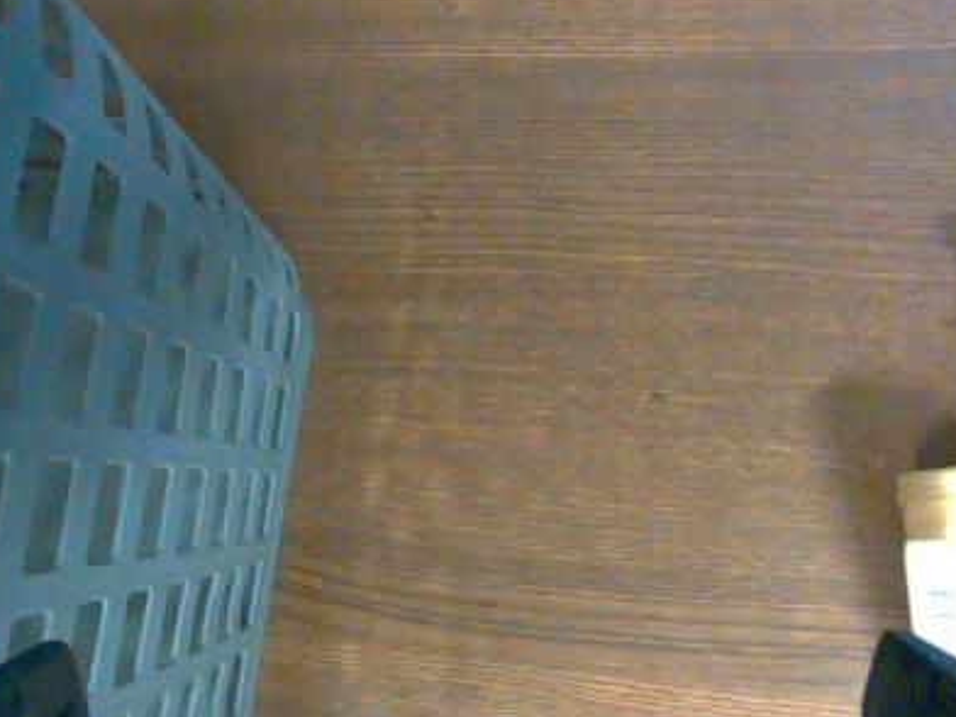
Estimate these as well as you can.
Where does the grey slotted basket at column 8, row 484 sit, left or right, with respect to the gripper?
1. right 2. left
2
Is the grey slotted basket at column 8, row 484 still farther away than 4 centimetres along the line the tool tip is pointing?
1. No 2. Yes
2
